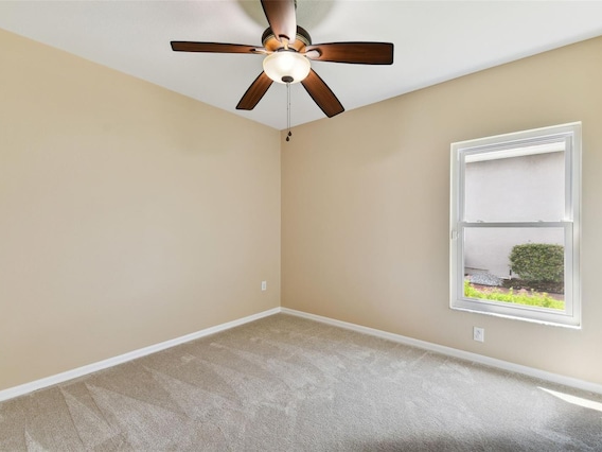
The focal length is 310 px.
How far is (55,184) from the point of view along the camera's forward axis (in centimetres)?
245

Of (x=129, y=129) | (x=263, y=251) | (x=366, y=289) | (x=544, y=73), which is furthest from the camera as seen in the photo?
(x=263, y=251)

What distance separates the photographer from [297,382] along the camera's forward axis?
7.86ft

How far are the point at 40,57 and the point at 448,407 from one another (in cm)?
383

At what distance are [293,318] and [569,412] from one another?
9.03 feet

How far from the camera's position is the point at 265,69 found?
1935 millimetres

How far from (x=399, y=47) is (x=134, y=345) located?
133 inches

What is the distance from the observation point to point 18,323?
7.55ft

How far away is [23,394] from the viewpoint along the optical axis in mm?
2291

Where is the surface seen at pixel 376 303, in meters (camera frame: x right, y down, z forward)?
(0.83, 0.85, 3.35)

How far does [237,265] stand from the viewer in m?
3.80

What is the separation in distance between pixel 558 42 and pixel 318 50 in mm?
1860

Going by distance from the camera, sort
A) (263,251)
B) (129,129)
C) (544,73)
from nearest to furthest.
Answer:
(544,73) → (129,129) → (263,251)

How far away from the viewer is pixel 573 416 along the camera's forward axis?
6.20 feet

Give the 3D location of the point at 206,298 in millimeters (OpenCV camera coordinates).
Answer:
(-1047, 806, 3477)

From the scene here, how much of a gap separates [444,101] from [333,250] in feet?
6.46

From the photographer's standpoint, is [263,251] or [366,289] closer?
[366,289]

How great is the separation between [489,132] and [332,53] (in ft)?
5.43

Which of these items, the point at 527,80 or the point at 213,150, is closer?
the point at 527,80

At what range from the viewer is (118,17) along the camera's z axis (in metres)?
2.08

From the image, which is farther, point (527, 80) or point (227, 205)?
point (227, 205)

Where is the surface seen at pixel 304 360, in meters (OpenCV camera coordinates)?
(0.04, 1.20, 2.78)

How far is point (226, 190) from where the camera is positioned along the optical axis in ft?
12.0
